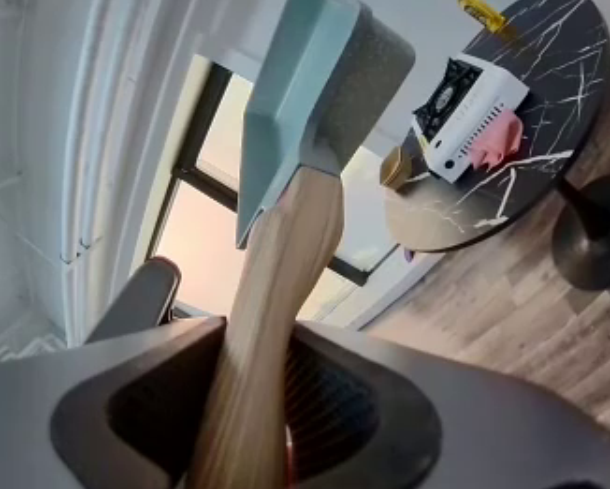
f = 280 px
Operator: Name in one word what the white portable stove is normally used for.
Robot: Cooking
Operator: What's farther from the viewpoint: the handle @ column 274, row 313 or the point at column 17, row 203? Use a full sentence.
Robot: Of the handle @ column 274, row 313 and the point at column 17, row 203, the one farther from the camera is the point at column 17, row 203.
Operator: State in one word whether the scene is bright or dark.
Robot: Bright
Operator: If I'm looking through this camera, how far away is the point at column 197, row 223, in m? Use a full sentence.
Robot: Seen from the camera, the point at column 197, row 223 lies at a depth of 2.31 metres.
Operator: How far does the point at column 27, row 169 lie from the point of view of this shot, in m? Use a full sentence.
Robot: The camera is separated from the point at column 27, row 169 by 1.79 metres.
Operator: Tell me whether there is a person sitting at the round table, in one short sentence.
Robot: No, nobody is sitting at the table.
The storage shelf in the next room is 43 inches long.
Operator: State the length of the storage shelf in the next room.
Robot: 43 inches
